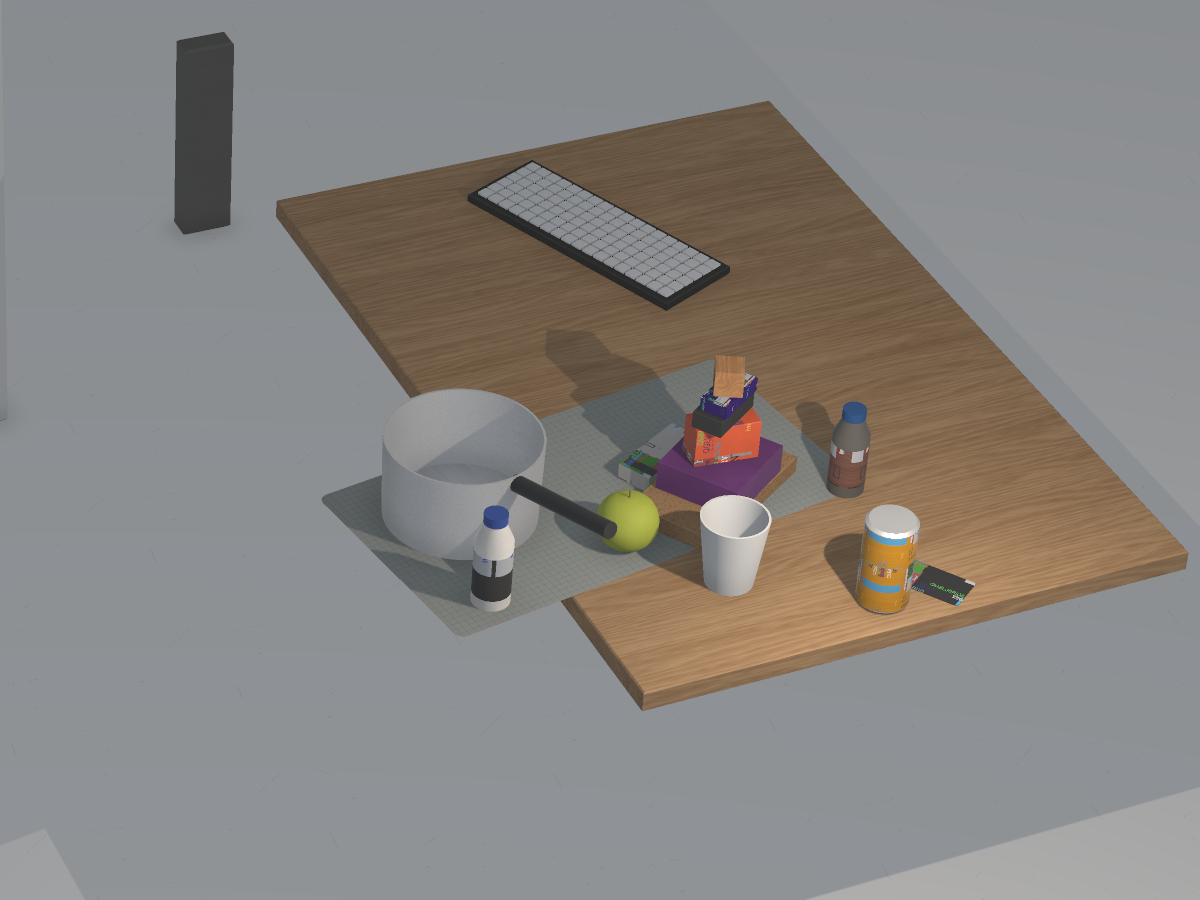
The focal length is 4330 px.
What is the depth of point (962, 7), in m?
7.886
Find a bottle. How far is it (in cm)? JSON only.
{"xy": [493, 561], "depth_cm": 513.9}
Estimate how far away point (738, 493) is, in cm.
530.3
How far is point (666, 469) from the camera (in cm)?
534.0
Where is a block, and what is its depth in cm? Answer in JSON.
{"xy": [729, 376], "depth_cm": 527.1}
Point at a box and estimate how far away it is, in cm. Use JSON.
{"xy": [725, 446], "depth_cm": 533.3}
